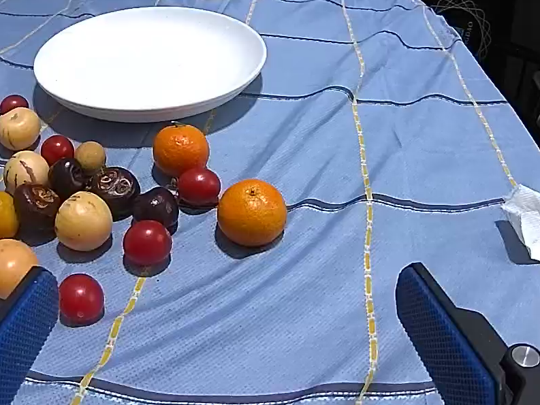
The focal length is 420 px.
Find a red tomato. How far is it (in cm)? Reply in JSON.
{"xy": [146, 244], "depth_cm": 25.9}
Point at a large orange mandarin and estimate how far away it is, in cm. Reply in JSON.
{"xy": [252, 214], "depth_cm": 27.1}
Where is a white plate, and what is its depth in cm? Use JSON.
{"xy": [146, 62], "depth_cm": 47.7}
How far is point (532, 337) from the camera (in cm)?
21.2
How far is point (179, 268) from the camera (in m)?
0.271
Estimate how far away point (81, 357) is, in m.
0.210
